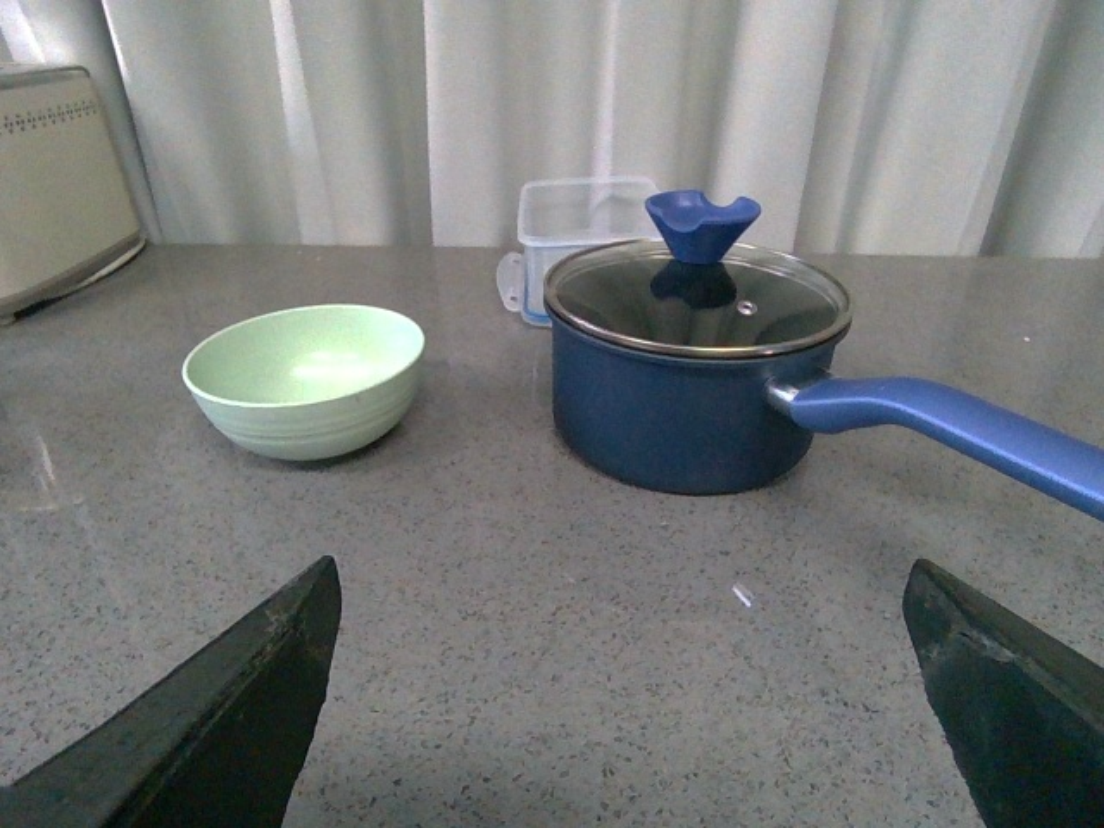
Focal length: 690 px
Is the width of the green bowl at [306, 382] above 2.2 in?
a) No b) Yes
b

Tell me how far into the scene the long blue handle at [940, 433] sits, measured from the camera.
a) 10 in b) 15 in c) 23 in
a

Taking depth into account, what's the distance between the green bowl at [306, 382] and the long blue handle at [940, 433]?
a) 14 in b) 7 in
a

